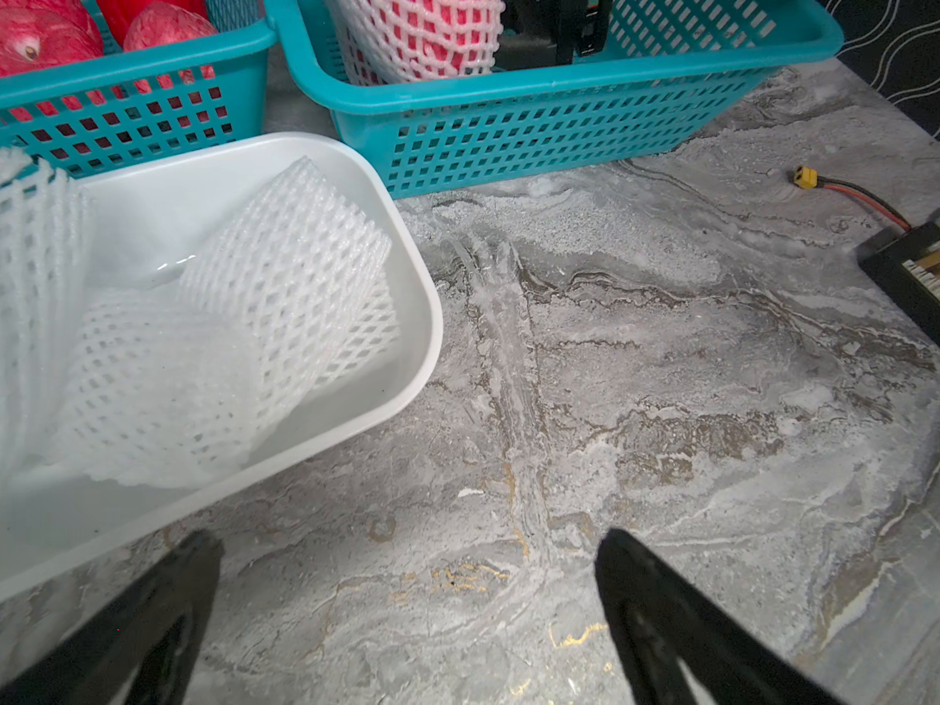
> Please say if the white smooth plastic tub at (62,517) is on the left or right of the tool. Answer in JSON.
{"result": "left"}
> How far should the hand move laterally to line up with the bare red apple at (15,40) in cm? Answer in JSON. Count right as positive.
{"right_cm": -22.9}
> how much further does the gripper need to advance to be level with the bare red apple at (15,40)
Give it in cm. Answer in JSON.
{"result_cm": 21.1}
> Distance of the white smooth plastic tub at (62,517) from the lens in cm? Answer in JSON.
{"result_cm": 19.0}
